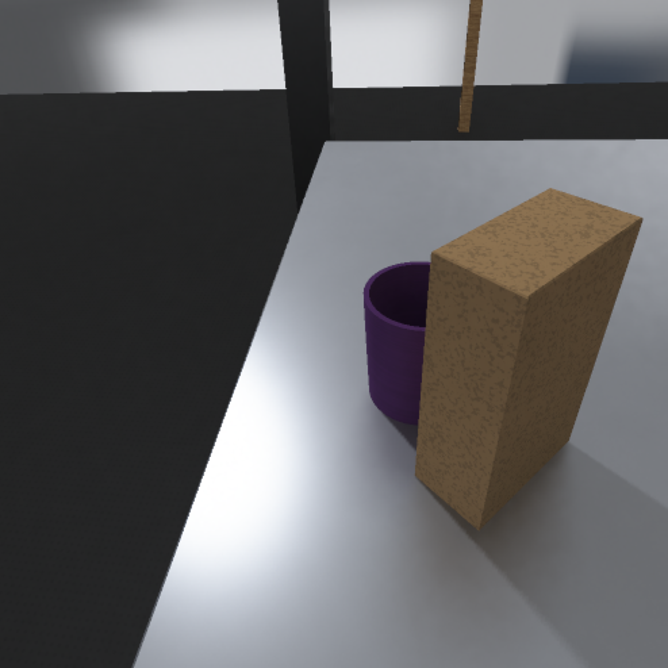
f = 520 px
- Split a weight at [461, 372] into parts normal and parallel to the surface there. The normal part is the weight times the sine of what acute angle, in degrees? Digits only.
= 0
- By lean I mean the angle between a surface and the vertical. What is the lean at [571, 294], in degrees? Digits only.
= 0
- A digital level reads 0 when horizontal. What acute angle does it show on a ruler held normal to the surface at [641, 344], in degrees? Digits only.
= 90
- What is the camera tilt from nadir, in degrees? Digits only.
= 50
